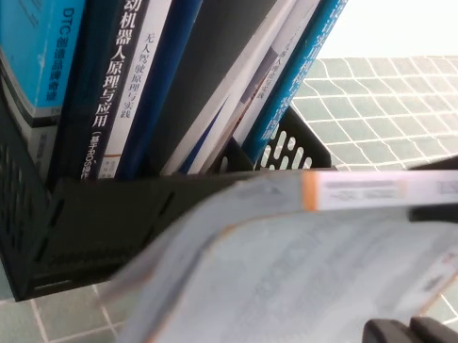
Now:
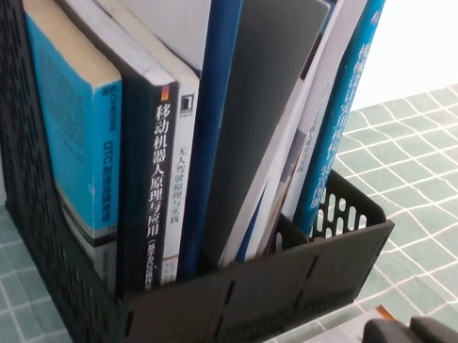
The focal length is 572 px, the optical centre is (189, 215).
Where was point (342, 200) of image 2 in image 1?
[292, 139]
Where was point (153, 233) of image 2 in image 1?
[99, 124]
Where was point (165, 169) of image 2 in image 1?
[127, 54]
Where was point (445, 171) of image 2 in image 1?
[389, 137]
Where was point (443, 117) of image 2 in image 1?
[398, 85]
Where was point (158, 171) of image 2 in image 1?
[119, 54]
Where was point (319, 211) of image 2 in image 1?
[267, 147]
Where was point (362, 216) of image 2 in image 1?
[308, 158]
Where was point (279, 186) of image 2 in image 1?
[238, 105]
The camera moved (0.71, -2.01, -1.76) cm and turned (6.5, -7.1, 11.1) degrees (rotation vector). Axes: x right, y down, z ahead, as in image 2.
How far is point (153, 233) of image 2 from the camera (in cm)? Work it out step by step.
In image 1: (99, 124)
Lens distortion: small
With the camera's turn undone = (99, 124) rotated by (-6.5, 7.1, -11.1) degrees = (162, 202)
Shift in y = 202 − 233 = -31 px
Pixels from centre = 202 − 215 = -13 px
Depth = (focal length × move down − pixels from centre × move ahead) ÷ shift = (572 × (-2.01) − (-13) × (-1.76)) ÷ (-31) = (-1149.72 − 22.88) ÷ (-31) = -1172.6 ÷ (-31) = 37.8 cm
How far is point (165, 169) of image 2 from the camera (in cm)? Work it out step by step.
In image 1: (127, 54)
Lens distortion: small
With the camera's turn undone = (127, 54) rotated by (-6.5, 7.1, -11.1) degrees = (176, 130)
Shift in y = 130 − 169 = -39 px
Pixels from centre = 130 − 215 = -85 px
Depth = (focal length × move down − pixels from centre × move ahead) ÷ shift = (572 × (-2.01) − (-85) × (-1.76)) ÷ (-39) = (-1149.72 − 149.6) ÷ (-39) = -1299.32 ÷ (-39) = 33.3 cm
